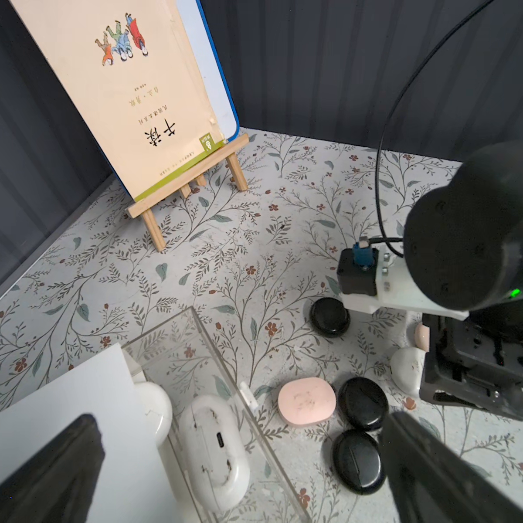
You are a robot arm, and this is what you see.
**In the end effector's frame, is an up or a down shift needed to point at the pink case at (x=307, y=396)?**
down

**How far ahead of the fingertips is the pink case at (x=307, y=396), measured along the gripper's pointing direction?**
approx. 14.3 centimetres

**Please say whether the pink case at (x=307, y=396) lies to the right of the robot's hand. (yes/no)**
yes

